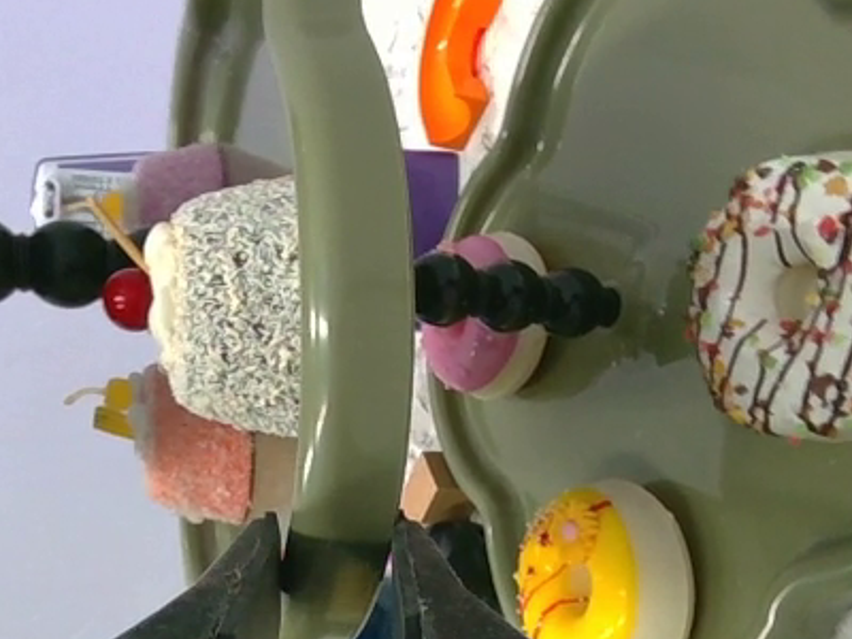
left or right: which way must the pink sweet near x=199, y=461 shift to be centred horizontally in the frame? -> right
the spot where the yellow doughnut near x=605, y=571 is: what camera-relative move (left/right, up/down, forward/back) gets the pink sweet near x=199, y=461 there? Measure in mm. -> right by 120mm, down by 34mm and forward by 13mm
